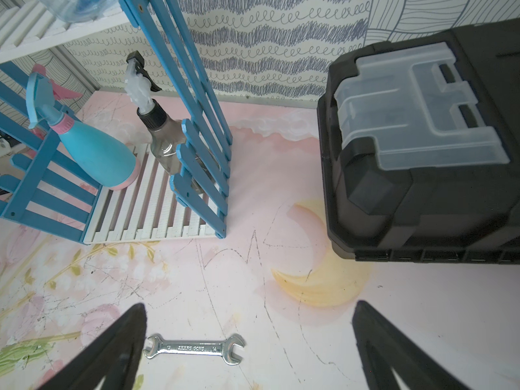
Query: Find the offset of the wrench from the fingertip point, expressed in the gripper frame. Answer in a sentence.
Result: My fingers reach the wrench once I move 4.4 centimetres left, 22.9 centimetres down and 11.6 centimetres forward.
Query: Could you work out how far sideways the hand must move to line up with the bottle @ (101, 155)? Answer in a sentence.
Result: To be in line with the bottle @ (101, 155), the fingertips should slide 26.2 centimetres left.
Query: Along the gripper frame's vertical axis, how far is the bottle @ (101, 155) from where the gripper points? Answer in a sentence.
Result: For the arm to point straight at the bottle @ (101, 155), its up/down shift in the tool frame is 3.3 centimetres down.
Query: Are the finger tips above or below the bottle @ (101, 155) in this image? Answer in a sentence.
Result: In the image, the finger tips are below the bottle @ (101, 155).
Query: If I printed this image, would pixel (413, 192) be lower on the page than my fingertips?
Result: No.
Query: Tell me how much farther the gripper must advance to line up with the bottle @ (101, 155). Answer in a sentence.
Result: Along the tool axis, the bottle @ (101, 155) sits beyond the tool tip by 30.9 centimetres.
